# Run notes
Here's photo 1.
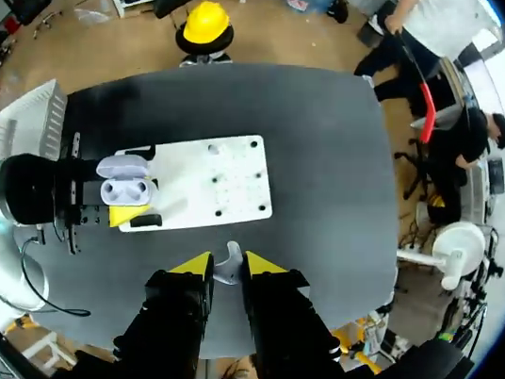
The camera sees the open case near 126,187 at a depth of 14.4 cm.
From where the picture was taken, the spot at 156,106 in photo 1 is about 35.2 cm away.
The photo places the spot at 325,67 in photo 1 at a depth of 130.6 cm.
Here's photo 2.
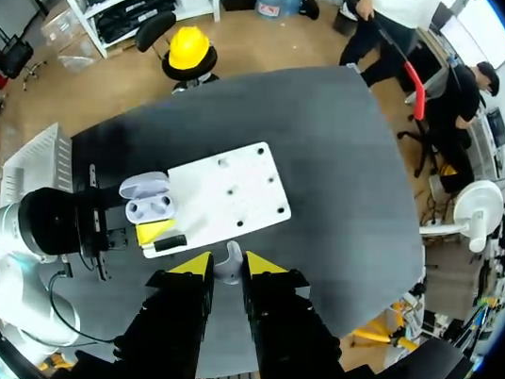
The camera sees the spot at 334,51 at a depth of 143.4 cm.
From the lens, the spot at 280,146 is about 40.7 cm away.
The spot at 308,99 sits 43.6 cm from the camera.
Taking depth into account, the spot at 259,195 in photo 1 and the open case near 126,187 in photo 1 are 25.8 cm apart.
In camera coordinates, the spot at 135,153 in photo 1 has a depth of 31.4 cm.
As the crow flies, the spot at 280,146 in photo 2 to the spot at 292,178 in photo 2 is 7.1 cm.
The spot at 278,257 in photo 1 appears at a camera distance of 38.0 cm.
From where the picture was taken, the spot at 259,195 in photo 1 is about 37.2 cm away.
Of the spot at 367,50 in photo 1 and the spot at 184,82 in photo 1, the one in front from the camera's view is the spot at 184,82 in photo 1.
